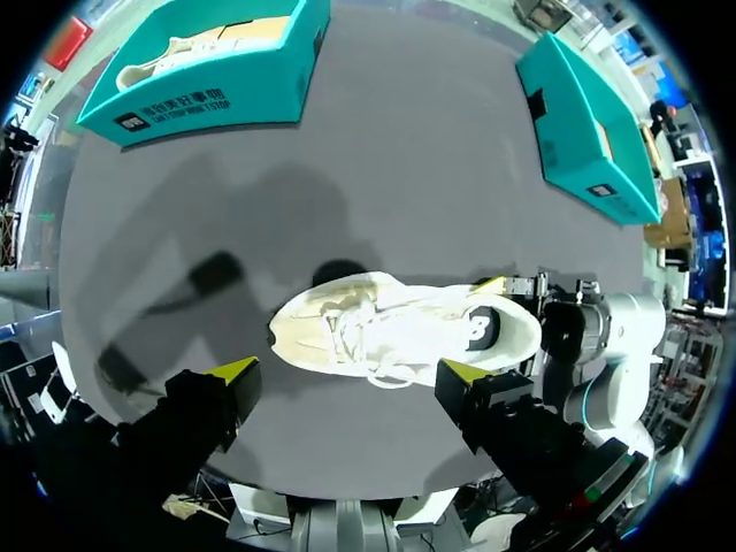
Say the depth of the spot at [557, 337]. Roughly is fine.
About 8 in.

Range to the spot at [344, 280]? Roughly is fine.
Approximately 11 in.

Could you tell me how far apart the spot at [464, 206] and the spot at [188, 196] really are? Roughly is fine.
Roughly 15 in in a straight line.

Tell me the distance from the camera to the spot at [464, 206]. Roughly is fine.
About 12 in from the camera.

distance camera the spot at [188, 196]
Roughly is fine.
I'd say 10 in.

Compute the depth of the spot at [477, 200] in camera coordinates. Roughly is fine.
Estimated at 12 in.

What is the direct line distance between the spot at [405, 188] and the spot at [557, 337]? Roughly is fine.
It comes to 10 in.

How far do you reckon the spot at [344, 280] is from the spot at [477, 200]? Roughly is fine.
Close to 8 in.

